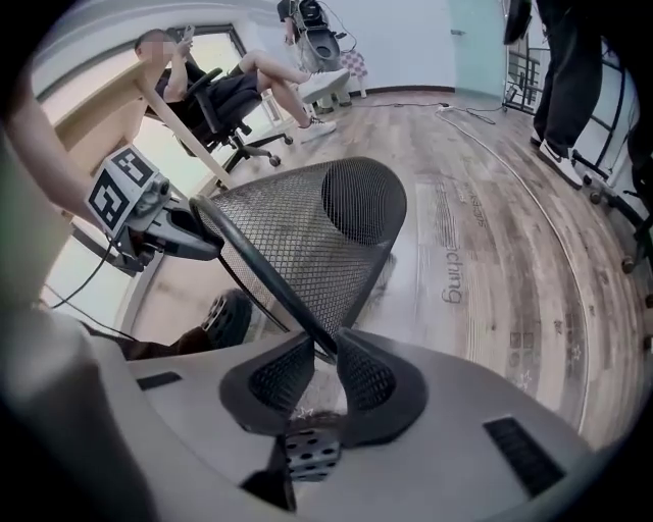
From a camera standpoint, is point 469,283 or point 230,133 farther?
point 230,133

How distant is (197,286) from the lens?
1.605 ft

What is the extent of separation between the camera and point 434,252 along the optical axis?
29.8 cm

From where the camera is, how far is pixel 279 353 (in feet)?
0.233

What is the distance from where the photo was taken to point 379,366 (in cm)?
6.3

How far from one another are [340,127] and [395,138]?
0.521 metres

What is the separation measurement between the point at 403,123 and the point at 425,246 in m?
0.947

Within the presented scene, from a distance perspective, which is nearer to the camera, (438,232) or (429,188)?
(438,232)

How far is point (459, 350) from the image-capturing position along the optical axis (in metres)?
0.192

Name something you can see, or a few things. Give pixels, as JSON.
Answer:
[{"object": "grey-brown wood-plank floor", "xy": [531, 233]}]

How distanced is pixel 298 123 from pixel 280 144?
0.339 metres

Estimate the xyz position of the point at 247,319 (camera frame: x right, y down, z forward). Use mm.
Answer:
(-193, 153, 333)

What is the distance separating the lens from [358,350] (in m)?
0.078

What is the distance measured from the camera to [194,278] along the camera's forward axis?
20.57 inches

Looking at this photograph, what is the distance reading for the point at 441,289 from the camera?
25.6 cm

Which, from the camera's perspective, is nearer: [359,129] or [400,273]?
[400,273]

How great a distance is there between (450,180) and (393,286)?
1.351ft

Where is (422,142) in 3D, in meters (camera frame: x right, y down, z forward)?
(0.445, -0.534, 0.554)
